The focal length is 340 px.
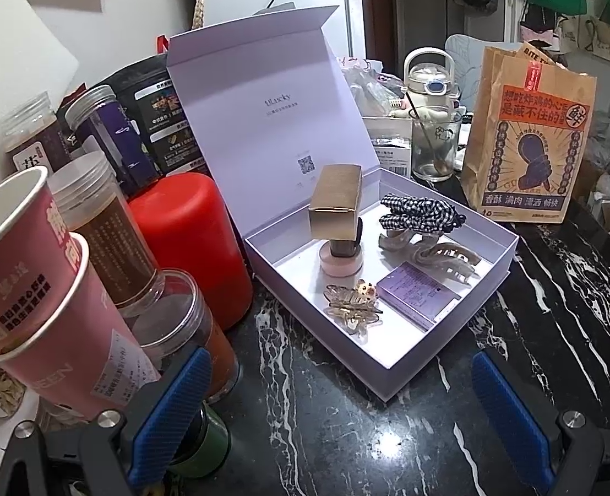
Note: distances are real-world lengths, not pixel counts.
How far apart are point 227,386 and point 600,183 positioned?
6.134 ft

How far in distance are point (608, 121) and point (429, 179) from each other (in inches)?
81.98

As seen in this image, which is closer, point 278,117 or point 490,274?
point 490,274

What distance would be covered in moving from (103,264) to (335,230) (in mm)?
211

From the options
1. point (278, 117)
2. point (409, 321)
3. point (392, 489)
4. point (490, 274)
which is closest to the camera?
point (392, 489)

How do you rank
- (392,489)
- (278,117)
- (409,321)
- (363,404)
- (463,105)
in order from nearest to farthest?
(392,489), (363,404), (409,321), (278,117), (463,105)

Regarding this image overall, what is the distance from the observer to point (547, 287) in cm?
32.8

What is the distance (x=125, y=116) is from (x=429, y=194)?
37.0 centimetres

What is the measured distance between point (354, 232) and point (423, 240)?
0.305ft

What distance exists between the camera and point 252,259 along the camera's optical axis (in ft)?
1.28

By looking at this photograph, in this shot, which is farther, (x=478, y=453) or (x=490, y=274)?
(x=490, y=274)

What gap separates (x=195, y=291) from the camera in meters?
0.26

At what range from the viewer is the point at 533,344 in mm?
279

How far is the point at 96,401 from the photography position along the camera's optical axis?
14.1 cm

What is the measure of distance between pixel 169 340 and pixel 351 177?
0.805 ft

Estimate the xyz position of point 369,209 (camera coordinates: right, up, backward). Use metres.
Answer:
(0.093, 0.055, -0.478)

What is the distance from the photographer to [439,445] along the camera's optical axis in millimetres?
232

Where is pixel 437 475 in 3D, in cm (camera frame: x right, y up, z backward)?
(10.2, -18.4, -21.2)

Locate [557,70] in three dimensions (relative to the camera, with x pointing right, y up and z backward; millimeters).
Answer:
(288, 211, -272)

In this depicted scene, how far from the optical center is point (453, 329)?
0.29m

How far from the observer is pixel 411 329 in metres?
0.32

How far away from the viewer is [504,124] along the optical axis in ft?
1.10

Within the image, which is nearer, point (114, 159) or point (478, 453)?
point (478, 453)
